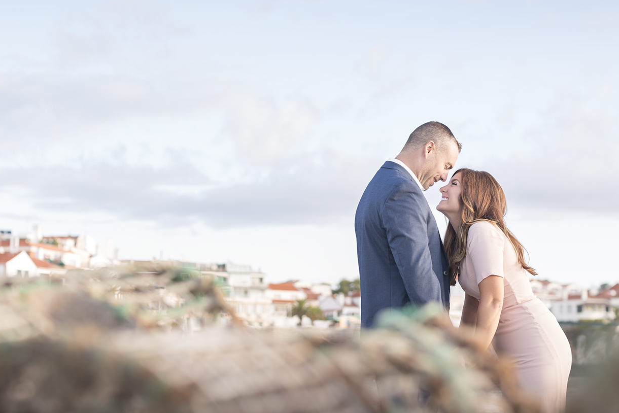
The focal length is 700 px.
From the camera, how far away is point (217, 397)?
1.16 meters

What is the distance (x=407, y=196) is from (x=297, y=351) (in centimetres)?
288

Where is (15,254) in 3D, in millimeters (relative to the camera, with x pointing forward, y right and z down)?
(65436, -27298, 4466)

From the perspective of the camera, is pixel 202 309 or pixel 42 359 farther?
pixel 202 309

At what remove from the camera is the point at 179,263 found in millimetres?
2508

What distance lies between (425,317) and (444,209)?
8.53 ft

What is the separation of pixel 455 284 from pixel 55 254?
76.3m

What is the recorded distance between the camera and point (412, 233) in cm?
406

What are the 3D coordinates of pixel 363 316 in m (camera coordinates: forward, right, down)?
(4.47, 0.35, 0.71)

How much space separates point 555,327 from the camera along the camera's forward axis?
12.8 feet

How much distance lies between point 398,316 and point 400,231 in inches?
92.8

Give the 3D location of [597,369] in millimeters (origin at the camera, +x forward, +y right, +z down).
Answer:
(1153, 479, 270)

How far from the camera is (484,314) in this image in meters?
3.79

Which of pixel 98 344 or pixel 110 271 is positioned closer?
pixel 98 344

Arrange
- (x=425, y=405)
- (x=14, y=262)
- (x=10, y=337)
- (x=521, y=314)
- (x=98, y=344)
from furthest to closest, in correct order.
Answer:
(x=14, y=262) > (x=521, y=314) > (x=425, y=405) > (x=10, y=337) > (x=98, y=344)

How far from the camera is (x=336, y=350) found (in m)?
1.49

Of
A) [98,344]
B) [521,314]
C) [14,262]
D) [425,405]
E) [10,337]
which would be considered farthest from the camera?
[14,262]

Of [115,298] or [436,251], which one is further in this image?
[436,251]

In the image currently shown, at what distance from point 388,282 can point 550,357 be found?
1.02 metres

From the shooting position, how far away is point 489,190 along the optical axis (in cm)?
424

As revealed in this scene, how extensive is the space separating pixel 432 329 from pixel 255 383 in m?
0.69

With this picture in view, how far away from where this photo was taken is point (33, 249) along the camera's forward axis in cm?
7233

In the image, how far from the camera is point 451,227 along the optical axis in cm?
440
